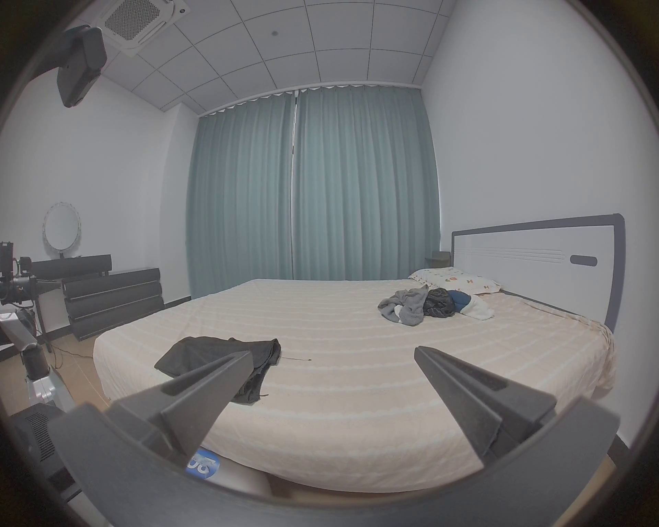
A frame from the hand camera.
> is the point at x=231, y=344 more distant from the lens than the point at x=204, y=258
(yes/no)
No.
> Which is at a greater distance from the camera, the point at x=230, y=144 or the point at x=227, y=319?
point at x=230, y=144
> Estimate how far from the lens the point at x=285, y=185 is. I need it in metres. Digits only.
1.91
> depth from camera for the point at x=367, y=346
I need it in metres. Digits only.
0.52
> I'd like the distance from the camera to the point at x=433, y=188. I need it in metres. Digits only.
1.76
> Any idea how far the point at x=367, y=346 is from the point at x=227, y=319 (metres)? Digits only.
0.60
> Taking depth into account, what's the distance between the point at x=231, y=344 and the point at x=285, y=185 (metres)? Digits only.
1.86
